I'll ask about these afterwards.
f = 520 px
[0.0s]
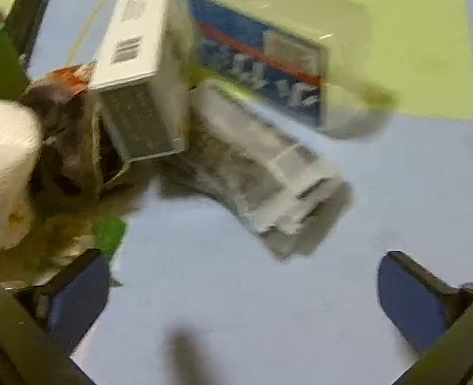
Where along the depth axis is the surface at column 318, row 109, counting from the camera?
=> 23.1 cm.
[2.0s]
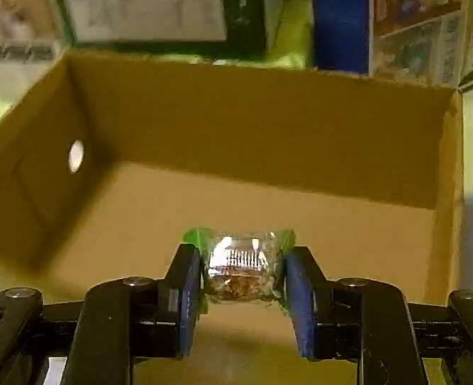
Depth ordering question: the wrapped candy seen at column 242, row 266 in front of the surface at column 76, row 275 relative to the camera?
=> Yes.
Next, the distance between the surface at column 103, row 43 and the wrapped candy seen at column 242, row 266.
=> 41.6 cm.
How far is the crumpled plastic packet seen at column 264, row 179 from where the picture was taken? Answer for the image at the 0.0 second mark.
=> 21.0 cm.
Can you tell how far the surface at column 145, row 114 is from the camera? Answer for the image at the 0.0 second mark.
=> 20.1 cm.
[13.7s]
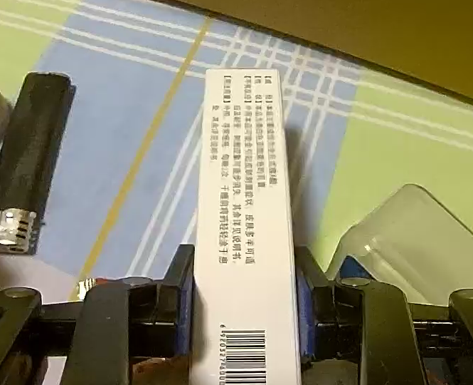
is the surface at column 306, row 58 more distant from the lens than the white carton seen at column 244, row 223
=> Yes.
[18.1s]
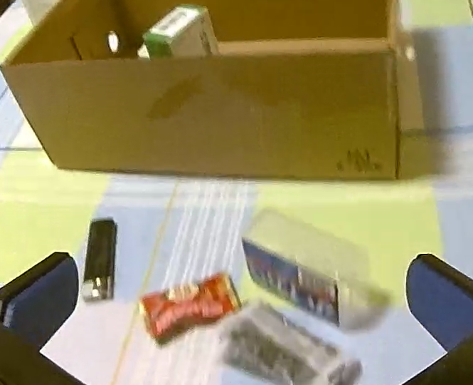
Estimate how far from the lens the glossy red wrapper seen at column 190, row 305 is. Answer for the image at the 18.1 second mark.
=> 37.2 cm.
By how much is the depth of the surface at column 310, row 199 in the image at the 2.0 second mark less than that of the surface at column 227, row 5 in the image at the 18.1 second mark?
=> 10.5 cm.
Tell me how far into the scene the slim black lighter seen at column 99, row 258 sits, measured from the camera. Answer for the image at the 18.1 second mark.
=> 42.7 cm.
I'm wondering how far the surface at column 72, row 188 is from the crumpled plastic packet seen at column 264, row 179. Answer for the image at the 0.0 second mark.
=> 8.3 cm.
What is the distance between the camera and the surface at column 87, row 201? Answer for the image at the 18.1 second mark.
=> 49.0 cm.
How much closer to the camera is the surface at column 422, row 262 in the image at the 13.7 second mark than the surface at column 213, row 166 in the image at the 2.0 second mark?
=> 35.4 cm.
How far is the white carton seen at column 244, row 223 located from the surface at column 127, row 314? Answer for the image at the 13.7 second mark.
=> 5.2 cm.
